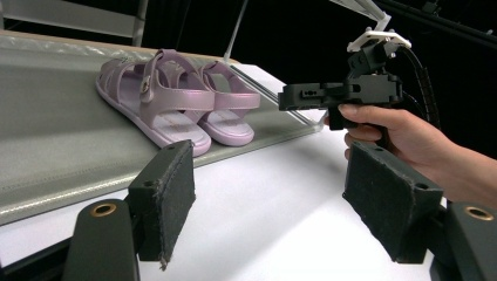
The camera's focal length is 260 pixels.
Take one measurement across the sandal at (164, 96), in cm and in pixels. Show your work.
Actual size: about 8.2 cm
Edges: (138, 127), (191, 65)
Apparent size = sqrt((191 - 138)^2 + (127 - 65)^2) = 82 px
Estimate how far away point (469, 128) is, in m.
0.992
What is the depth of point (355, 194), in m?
0.096
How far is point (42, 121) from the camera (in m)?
0.215
